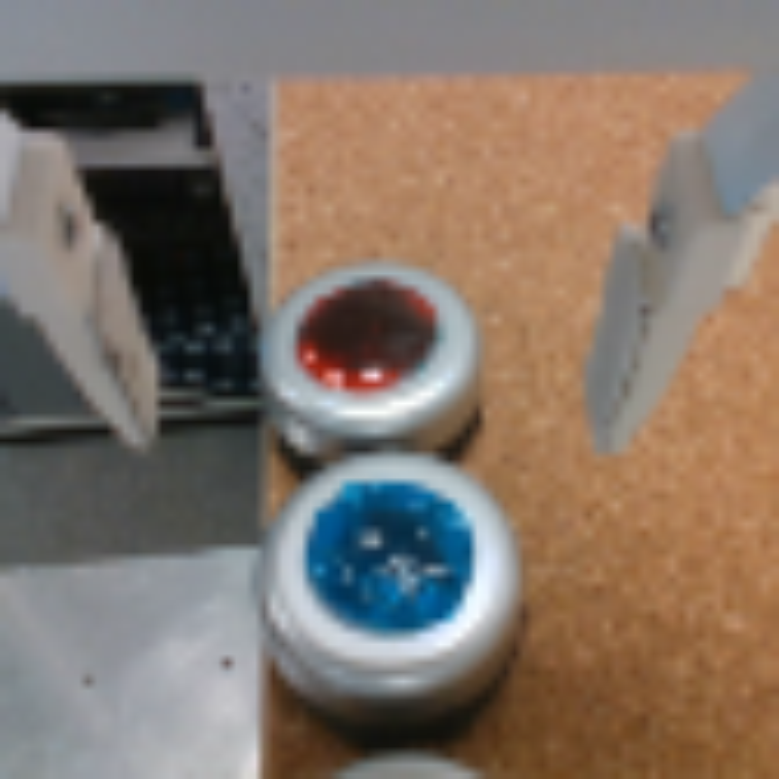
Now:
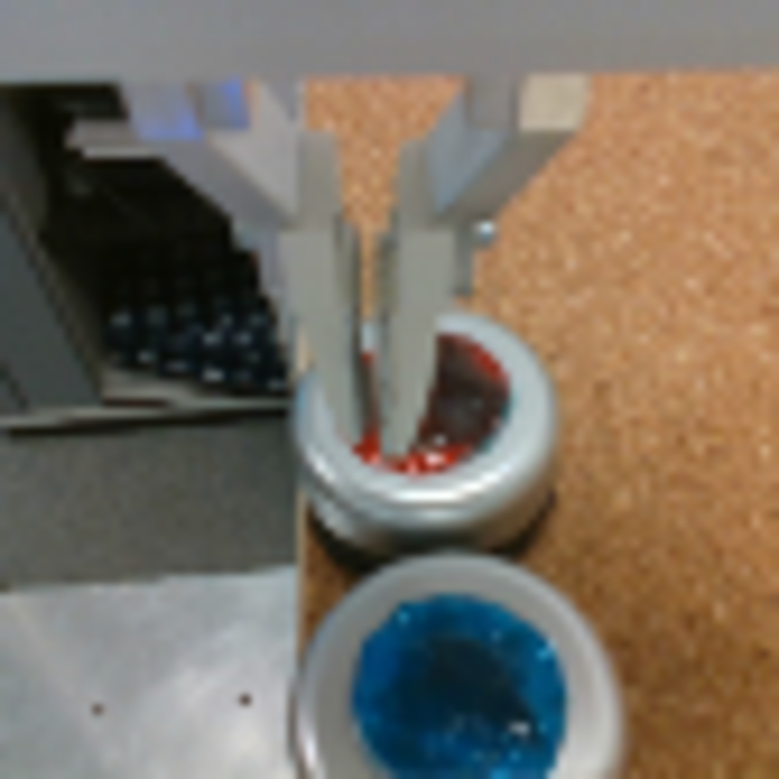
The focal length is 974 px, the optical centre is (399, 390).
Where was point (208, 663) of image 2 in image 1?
[192, 632]
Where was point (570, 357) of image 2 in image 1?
[500, 309]
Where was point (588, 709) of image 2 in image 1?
[493, 560]
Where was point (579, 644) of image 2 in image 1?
[488, 514]
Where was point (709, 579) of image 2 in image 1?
[606, 482]
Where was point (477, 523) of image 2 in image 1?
[411, 430]
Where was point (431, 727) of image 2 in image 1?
[367, 572]
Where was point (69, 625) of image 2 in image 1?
[60, 601]
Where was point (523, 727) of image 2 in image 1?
[439, 570]
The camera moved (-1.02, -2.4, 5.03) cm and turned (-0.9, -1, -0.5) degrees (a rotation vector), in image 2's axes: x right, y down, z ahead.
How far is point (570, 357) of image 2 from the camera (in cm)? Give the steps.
Same point in image 1: (500, 309)
Lens distortion: small
Without the rotation = (500, 309) rotated by (0.9, 1, 0.5) degrees = (518, 294)
Parallax in y = 294 − 357 = -63 px
Pixels from centre = 294 − 390 = -96 px
Depth = (focal length × move down − pixels from centre × move ahead) / parallax = (974 × (-2.4) − (-96) × 5.03) / (-63) = (-2337.6 − (-482.88)) / (-63) = -1854.72 / (-63) = 29.4 cm
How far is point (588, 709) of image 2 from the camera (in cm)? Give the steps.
Same point in image 1: (493, 560)
Lens distortion: small
Without the rotation = (493, 560) rotated by (0.9, 1, 0.5) degrees = (508, 545)
Parallax in y = 545 − 709 = -164 px
Pixels from centre = 545 − 390 = 155 px
Depth = (focal length × move down − pixels from centre × move ahead) / parallax = (974 × (-2.4) − 155 × 5.03) / (-164) = (-2337.6 − 779.65) / (-164) = -3117.25 / (-164) = 19.0 cm
